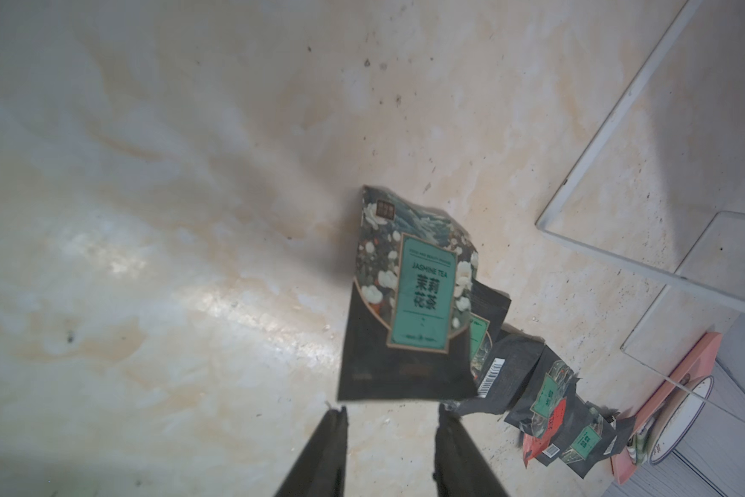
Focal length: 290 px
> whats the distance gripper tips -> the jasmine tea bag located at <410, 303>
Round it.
4 centimeters
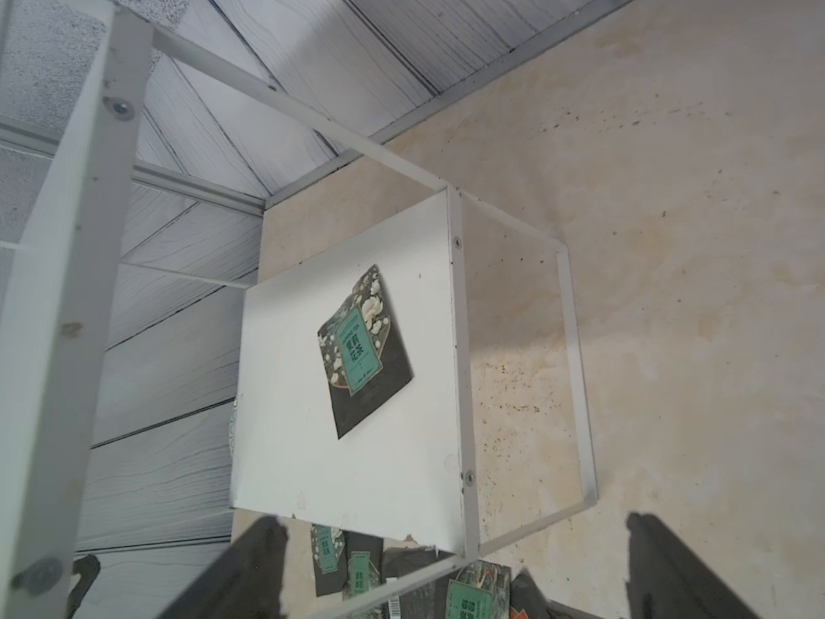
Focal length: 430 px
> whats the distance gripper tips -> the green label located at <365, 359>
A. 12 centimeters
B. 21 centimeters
B
